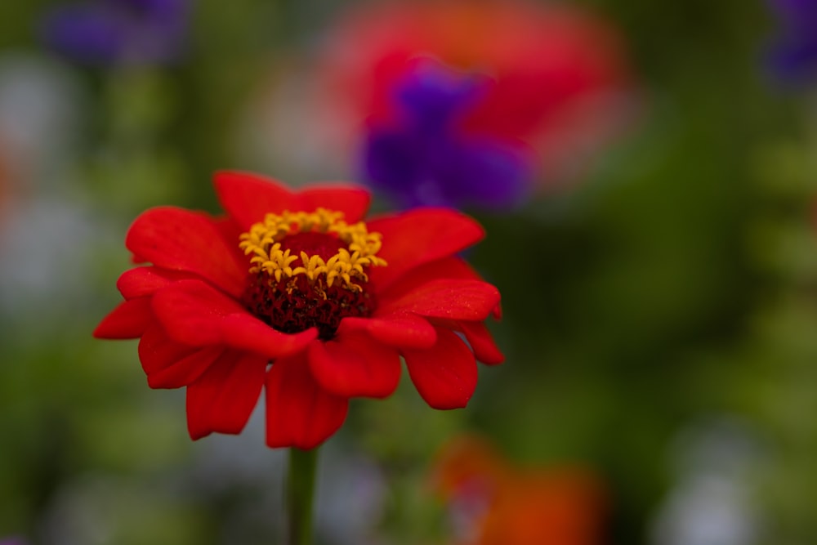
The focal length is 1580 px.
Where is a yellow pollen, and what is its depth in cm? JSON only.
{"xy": [314, 264], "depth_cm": 24.5}
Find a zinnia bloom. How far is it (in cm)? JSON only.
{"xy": [301, 306], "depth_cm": 24.1}
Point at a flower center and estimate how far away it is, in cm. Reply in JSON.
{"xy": [309, 270], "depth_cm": 24.3}
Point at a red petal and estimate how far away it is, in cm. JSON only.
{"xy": [220, 321], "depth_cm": 21.9}
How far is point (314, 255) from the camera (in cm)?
24.7
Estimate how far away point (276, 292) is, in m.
0.242
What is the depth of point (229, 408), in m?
0.219
